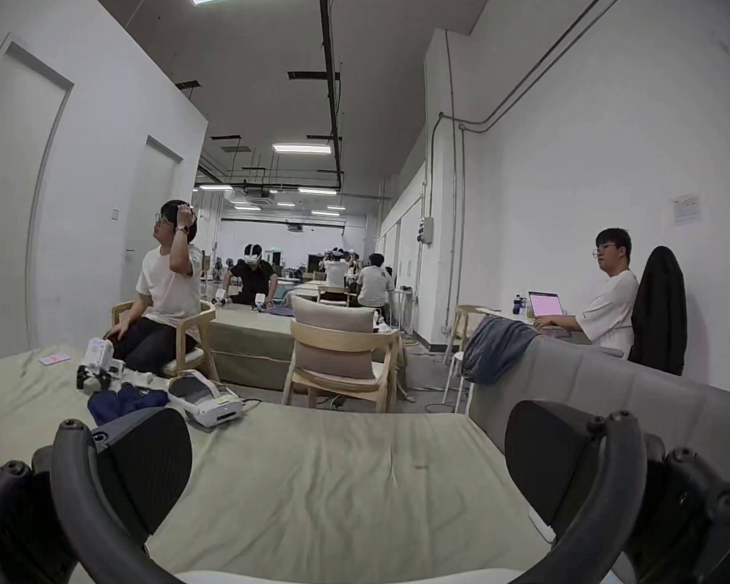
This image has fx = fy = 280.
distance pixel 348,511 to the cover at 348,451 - 0.24m
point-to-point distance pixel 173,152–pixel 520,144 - 4.20m
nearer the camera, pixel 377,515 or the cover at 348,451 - pixel 377,515
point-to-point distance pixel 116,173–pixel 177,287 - 1.82m
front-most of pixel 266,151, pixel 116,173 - pixel 116,173
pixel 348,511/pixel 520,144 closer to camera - pixel 348,511
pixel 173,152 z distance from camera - 2.65m
